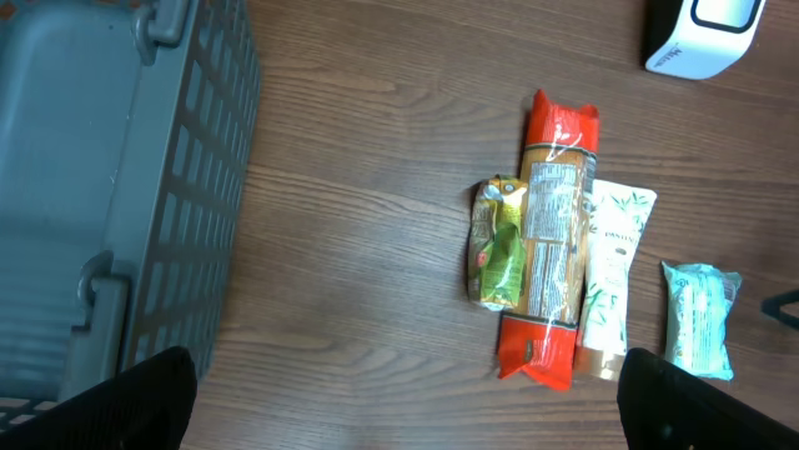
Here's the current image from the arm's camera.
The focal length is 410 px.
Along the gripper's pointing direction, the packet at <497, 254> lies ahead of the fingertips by 269 millimeters.
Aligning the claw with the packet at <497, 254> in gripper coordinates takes 92 millimeters right and 125 millimeters down.
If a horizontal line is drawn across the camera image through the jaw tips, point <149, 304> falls above it.
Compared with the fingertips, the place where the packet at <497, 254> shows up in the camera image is higher.
